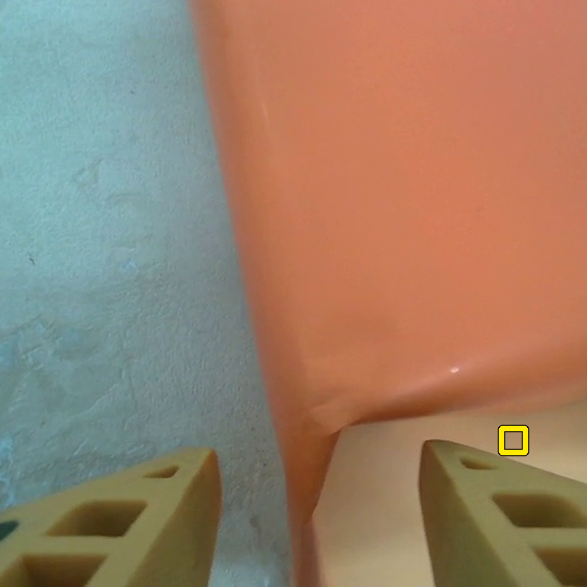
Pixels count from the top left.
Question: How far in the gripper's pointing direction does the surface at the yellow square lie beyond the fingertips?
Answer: 45 mm.

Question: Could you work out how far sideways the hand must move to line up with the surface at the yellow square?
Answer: Right 63 mm.

